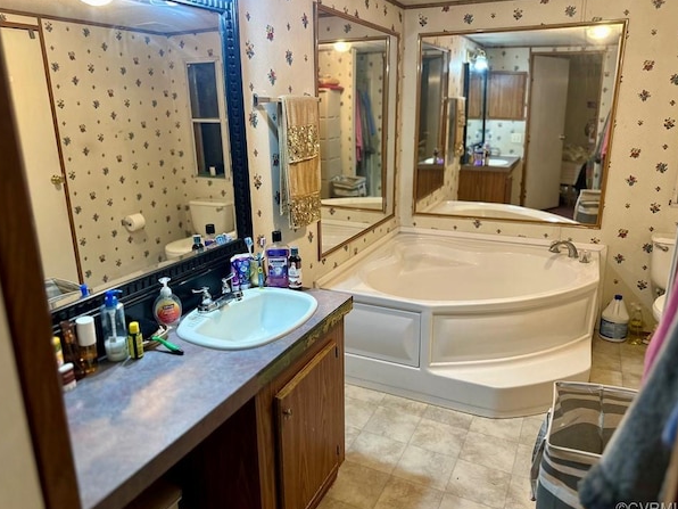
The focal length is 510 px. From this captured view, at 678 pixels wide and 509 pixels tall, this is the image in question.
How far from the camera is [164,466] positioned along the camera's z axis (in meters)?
1.16

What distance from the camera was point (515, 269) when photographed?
3597 mm

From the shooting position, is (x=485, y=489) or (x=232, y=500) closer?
(x=232, y=500)

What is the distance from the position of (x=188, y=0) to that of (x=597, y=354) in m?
3.06

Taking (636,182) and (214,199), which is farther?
(636,182)

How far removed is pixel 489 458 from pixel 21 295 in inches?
86.2

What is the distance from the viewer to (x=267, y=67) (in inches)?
87.8

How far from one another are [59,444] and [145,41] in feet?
4.55

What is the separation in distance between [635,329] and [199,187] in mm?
3061

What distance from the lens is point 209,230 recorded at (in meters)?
2.05

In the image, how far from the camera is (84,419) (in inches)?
49.0

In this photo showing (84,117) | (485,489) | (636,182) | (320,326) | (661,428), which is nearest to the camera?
(661,428)

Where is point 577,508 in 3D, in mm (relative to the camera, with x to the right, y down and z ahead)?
(708, 754, 1521)

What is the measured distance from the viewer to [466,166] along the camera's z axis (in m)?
3.99

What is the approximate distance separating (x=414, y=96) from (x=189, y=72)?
2.19 meters

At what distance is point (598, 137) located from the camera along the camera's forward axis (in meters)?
3.40

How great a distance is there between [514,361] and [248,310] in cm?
158

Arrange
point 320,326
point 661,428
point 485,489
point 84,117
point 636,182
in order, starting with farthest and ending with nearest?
point 636,182, point 485,489, point 320,326, point 84,117, point 661,428

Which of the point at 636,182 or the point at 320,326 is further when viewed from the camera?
the point at 636,182

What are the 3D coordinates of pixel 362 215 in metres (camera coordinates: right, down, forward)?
(0.16, -0.26, 3.46)

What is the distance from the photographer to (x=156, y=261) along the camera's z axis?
181 centimetres

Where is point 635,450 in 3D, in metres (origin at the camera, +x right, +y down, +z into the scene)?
(0.43, 0.28, 0.74)

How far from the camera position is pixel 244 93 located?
209 cm
